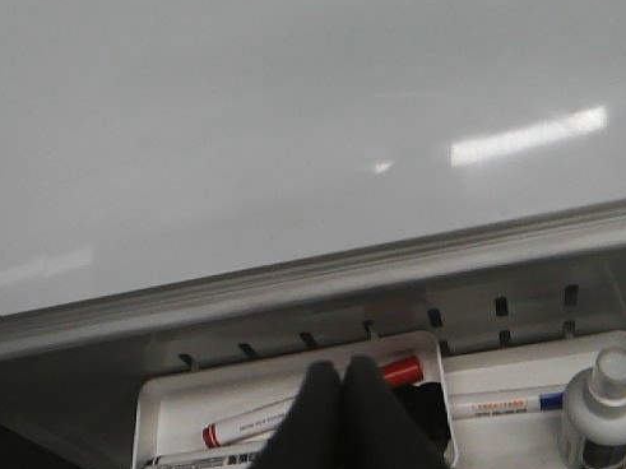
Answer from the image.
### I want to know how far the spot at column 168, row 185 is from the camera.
Somewhere near 10.3 inches.

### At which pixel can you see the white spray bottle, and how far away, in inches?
column 603, row 412, 11.4 inches

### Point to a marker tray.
column 167, row 402

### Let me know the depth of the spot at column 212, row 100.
About 10.0 inches from the camera.

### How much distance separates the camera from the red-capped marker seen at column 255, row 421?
The red-capped marker seen at column 255, row 421 sits about 15.2 inches away.

